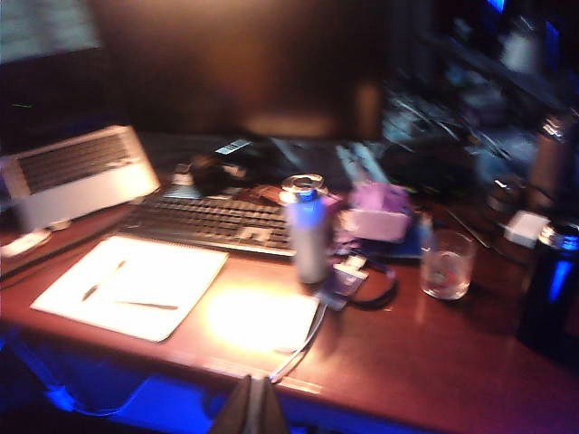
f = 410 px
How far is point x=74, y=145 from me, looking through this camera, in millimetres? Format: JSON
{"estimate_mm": 1055}
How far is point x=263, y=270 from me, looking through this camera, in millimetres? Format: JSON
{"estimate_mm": 805}
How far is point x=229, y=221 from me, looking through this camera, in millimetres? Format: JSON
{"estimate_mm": 912}
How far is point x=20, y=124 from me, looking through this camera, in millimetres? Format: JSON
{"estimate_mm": 1011}
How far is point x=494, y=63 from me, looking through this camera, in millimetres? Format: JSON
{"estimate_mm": 1040}
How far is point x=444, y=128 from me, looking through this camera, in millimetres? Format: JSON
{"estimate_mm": 1176}
